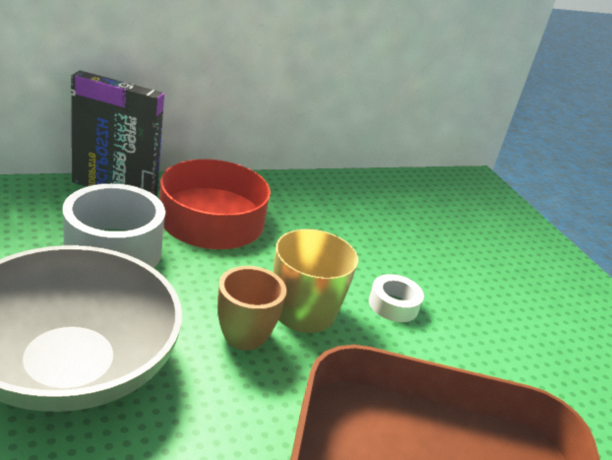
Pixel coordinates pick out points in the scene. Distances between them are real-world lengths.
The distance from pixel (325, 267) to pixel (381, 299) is 61 mm.
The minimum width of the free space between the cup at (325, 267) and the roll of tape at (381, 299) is 36 mm.
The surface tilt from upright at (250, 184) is 0 degrees.
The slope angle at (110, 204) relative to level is 90 degrees.
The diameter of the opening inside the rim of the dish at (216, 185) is 110 mm.
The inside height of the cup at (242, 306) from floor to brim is 51 mm.
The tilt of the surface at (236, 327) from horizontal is 83 degrees.
